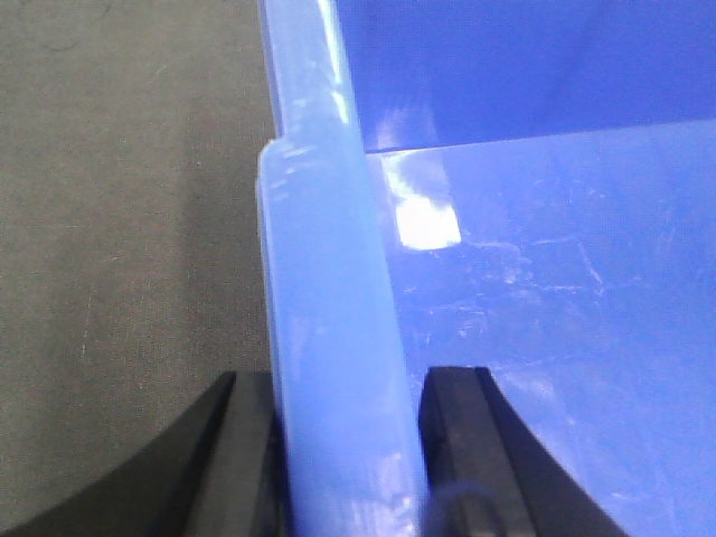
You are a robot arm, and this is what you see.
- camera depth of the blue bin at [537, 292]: 29 centimeters.
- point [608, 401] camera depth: 27 centimeters.
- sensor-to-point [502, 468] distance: 8 centimeters.
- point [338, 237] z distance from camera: 10 centimeters.
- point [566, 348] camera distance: 28 centimeters.
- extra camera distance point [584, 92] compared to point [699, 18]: 4 centimeters.
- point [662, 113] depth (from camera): 32 centimeters.
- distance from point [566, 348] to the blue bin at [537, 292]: 3 centimeters.
